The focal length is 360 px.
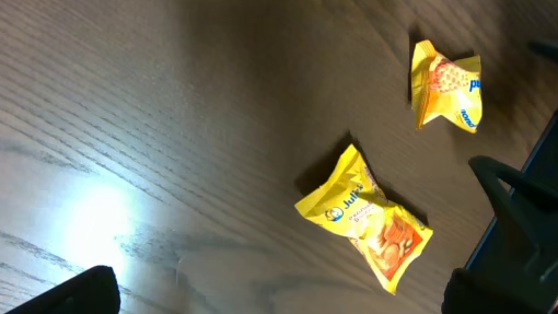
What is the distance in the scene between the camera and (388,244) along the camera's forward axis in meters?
0.282

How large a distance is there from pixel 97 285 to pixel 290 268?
0.226 meters

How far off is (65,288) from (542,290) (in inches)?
13.37

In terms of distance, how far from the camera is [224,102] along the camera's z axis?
0.835 ft

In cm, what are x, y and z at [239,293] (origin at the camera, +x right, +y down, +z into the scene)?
(-3.3, 11.2, 28.9)

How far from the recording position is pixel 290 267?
29.6 cm

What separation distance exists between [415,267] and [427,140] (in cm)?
12.0

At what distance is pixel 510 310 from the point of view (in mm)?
69

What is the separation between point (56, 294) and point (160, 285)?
0.214m

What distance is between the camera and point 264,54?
0.835 ft

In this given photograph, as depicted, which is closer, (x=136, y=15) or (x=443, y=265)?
(x=136, y=15)

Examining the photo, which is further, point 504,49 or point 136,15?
point 504,49

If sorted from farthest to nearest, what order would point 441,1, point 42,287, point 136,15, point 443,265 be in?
point 443,265 > point 441,1 > point 42,287 > point 136,15

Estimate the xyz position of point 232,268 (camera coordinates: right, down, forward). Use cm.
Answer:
(-3.7, 8.9, 28.3)

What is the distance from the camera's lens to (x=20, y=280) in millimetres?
244

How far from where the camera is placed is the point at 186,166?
257 millimetres

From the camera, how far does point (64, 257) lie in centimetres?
24.9

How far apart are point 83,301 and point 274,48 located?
212 mm

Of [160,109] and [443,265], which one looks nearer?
[160,109]

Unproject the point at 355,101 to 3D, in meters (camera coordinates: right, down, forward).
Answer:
(0.059, -0.044, 0.280)

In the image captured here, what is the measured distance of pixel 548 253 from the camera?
0.191 m

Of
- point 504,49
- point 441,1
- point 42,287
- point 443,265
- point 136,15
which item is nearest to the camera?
point 136,15

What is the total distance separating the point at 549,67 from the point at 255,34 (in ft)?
0.895
